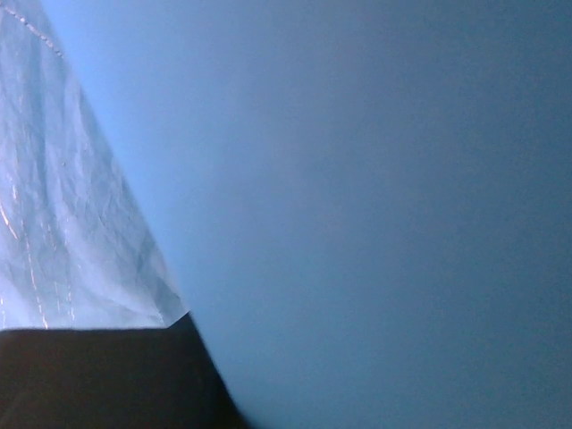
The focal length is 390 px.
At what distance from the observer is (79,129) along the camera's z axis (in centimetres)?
12.1

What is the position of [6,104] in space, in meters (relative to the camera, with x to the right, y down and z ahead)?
(-0.089, -0.035, 0.116)

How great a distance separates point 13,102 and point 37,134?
12mm

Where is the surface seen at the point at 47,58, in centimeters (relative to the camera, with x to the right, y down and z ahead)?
(-7.5, -4.9, 11.6)

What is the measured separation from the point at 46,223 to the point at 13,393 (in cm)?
11.0

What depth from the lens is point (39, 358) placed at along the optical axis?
3.1cm

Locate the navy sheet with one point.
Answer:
(407, 179)

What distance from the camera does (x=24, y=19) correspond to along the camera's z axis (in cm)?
11.3

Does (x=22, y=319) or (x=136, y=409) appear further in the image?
(x=22, y=319)

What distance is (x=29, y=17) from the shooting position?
114 mm

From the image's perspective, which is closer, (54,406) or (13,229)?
(54,406)

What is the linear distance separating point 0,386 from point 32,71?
12.0 cm

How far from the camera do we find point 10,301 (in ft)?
0.400

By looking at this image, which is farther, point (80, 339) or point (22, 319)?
point (22, 319)

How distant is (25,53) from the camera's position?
115mm

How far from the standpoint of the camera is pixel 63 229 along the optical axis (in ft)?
0.406

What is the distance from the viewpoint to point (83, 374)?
31mm

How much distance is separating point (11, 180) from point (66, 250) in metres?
0.029
